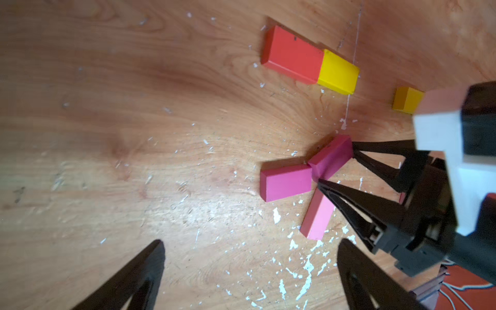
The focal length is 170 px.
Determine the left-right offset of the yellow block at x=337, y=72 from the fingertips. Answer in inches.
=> 3.7 inches to the right.
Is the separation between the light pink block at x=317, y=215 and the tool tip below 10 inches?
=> Yes.
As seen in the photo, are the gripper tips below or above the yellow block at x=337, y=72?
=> The gripper tips appear below the yellow block at x=337, y=72 in the photo.
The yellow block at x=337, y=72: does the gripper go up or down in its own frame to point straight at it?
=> Move up.
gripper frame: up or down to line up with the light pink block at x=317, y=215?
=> Go down.
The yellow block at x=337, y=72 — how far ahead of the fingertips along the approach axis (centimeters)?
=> Close to 13.9 centimeters.
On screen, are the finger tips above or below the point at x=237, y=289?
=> The finger tips appear above the point at x=237, y=289 in the picture.
